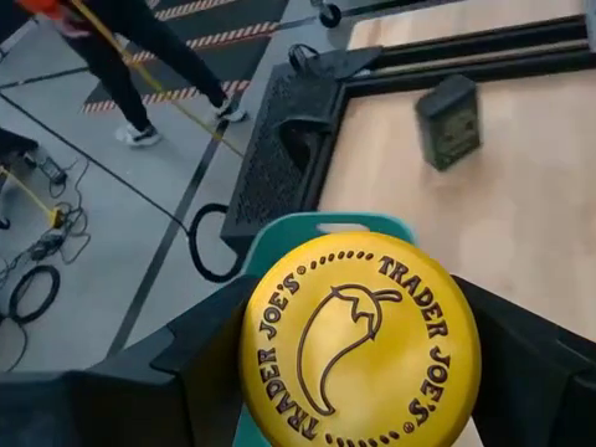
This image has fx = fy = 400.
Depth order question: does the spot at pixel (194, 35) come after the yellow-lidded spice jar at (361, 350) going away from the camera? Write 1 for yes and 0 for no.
1
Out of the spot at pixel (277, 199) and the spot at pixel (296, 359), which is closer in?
The spot at pixel (296, 359)
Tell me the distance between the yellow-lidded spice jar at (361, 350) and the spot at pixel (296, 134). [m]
0.472 m
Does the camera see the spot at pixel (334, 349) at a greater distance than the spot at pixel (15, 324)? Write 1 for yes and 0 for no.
0
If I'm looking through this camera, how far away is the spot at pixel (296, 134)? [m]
0.524 m
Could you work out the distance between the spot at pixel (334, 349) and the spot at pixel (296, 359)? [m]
0.007 m
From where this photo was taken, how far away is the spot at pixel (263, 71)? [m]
2.211 m
